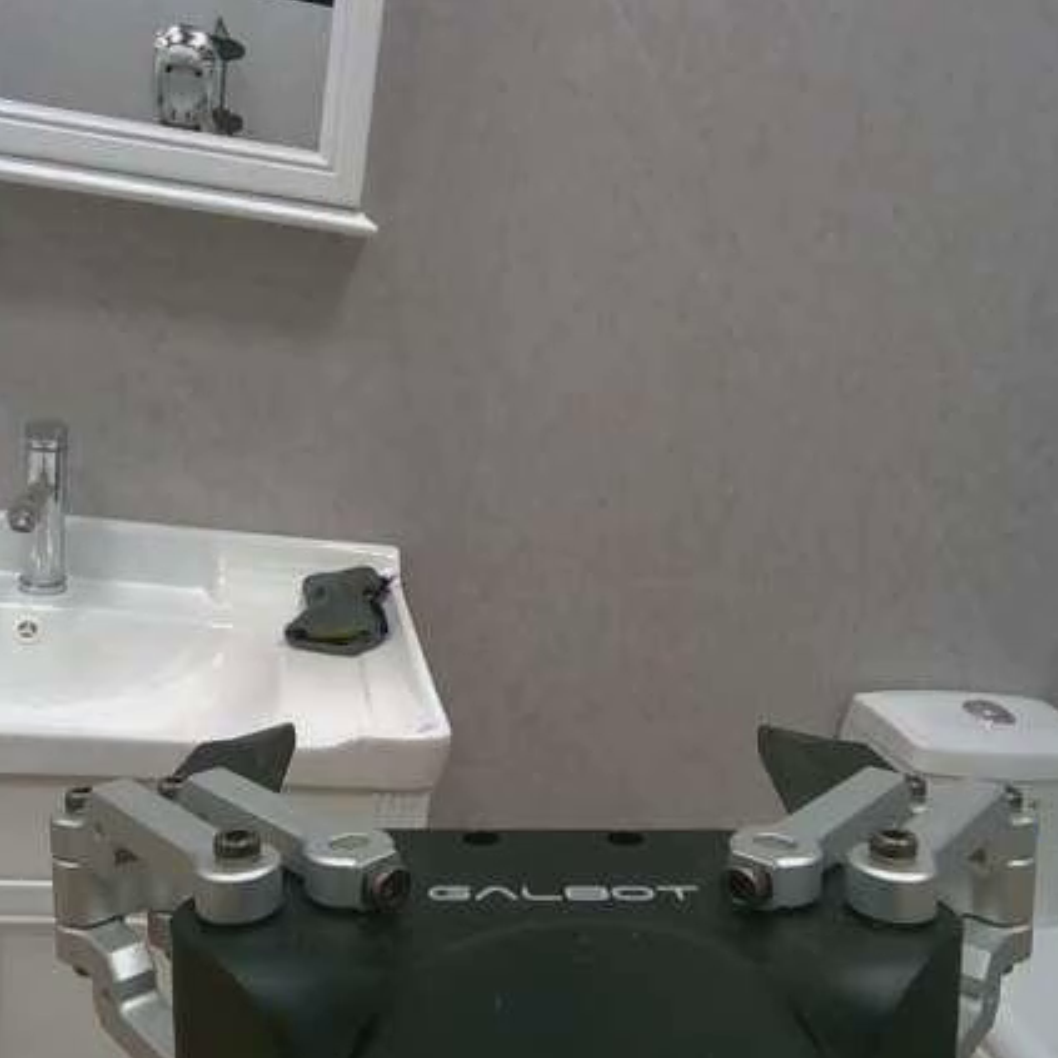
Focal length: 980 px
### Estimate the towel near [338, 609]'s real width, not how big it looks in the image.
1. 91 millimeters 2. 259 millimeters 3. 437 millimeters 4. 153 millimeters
1.

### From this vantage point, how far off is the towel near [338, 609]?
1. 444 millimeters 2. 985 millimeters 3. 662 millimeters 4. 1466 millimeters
2.

